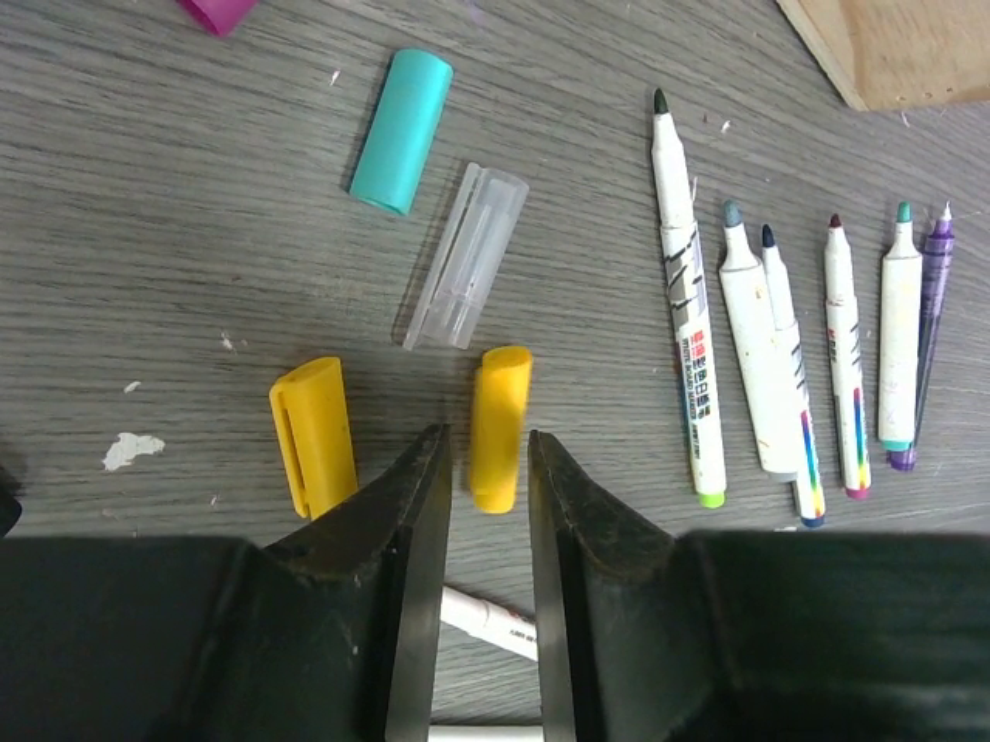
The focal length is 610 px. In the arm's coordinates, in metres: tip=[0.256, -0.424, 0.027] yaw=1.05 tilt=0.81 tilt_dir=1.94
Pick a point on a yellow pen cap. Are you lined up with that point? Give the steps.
Yellow pen cap: pixel (500, 421)
Where the gripper would land if lowered straight down: (486, 441)
Offset right in the image: about 0.000 m
Offset up in the image: about 0.007 m
Image right, in the arm's axes = (cos(yaw), sin(yaw)) = (cos(1.05), sin(1.05)) = (0.498, 0.867)
Image up, in the arm's axes = (-sin(yaw), cos(yaw)) = (-0.867, 0.498)
Move = offset right * image right + offset up * image up = 0.000 * (0.498, 0.867) + 0.007 * (-0.867, 0.498) = (-0.006, 0.003) m
Target = tip + move = (0.256, -0.424) + (-0.006, 0.003) = (0.250, -0.421) m
Distance to move = sqrt((-0.006)^2 + 0.003^2) = 0.007 m
Lined up (within 0.02 m)? 0.007 < 0.02, so yes
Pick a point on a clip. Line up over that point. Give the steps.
Clip: pixel (310, 436)
Where the gripper would land if lowered straight down: (486, 441)
Offset right in the image: about -0.042 m
Offset up in the image: about 0.011 m
Image right, in the arm's axes = (cos(yaw), sin(yaw)) = (cos(1.05), sin(1.05)) = (0.498, 0.867)
Image up, in the arm's axes = (-sin(yaw), cos(yaw)) = (-0.867, 0.498)
Move = offset right * image right + offset up * image up = -0.042 * (0.498, 0.867) + 0.011 * (-0.867, 0.498) = (-0.030, -0.031) m
Target = tip + move = (0.256, -0.424) + (-0.030, -0.031) = (0.226, -0.455) m
Distance to move = sqrt((-0.030)^2 + (-0.031)^2) = 0.043 m
Lined up to begin with (within 0.02 m)? 0.043 >= 0.02, so no
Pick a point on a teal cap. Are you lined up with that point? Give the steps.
Teal cap: pixel (401, 129)
Where the gripper would land if lowered straight down: (486, 441)
Offset right in the image: about -0.021 m
Offset up in the image: about 0.071 m
Image right, in the arm's axes = (cos(yaw), sin(yaw)) = (cos(1.05), sin(1.05)) = (0.498, 0.867)
Image up, in the arm's axes = (-sin(yaw), cos(yaw)) = (-0.867, 0.498)
Move = offset right * image right + offset up * image up = -0.021 * (0.498, 0.867) + 0.071 * (-0.867, 0.498) = (-0.072, 0.017) m
Target = tip + move = (0.256, -0.424) + (-0.072, 0.017) = (0.184, -0.407) m
Distance to move = sqrt((-0.072)^2 + 0.017^2) = 0.074 m
Lined up (within 0.02 m)? 0.074 >= 0.02, so no
